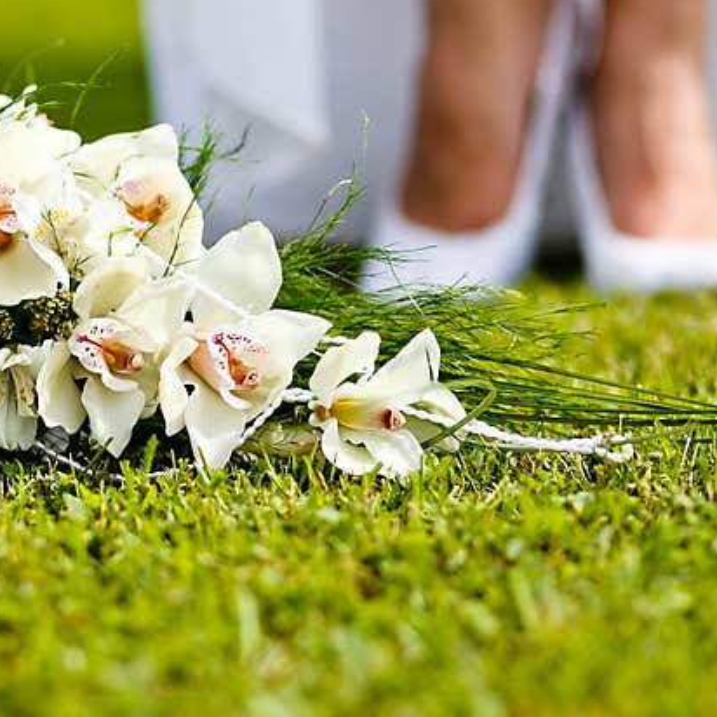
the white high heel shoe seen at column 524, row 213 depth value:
1.314 metres
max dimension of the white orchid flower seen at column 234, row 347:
0.095 metres
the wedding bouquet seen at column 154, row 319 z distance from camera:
0.966 metres
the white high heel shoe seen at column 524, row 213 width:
0.075 metres
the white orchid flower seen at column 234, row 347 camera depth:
0.973 metres
